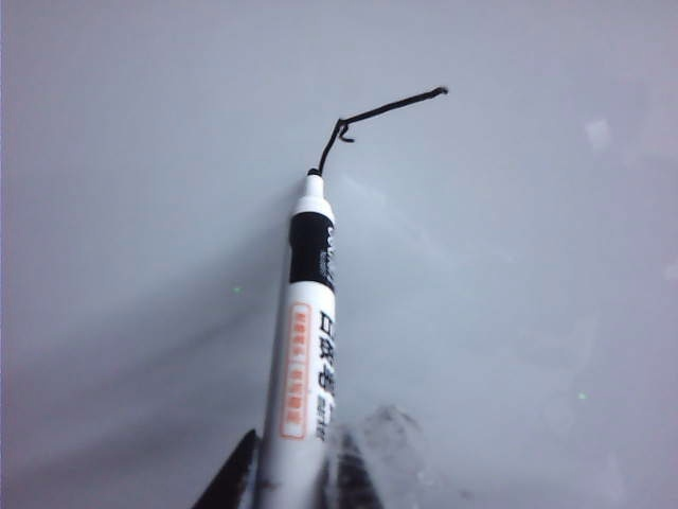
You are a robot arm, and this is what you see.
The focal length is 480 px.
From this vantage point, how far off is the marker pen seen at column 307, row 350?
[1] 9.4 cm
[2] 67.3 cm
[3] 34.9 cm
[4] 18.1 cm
1
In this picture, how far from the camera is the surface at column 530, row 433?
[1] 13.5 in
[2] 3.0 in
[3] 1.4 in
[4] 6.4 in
4
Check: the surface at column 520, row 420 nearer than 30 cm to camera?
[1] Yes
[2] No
1
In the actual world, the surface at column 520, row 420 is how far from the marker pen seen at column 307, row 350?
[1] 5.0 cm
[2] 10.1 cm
2
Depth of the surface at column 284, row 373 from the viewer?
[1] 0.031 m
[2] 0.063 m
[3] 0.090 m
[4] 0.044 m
3
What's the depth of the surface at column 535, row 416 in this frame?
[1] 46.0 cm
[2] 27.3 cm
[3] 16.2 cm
3
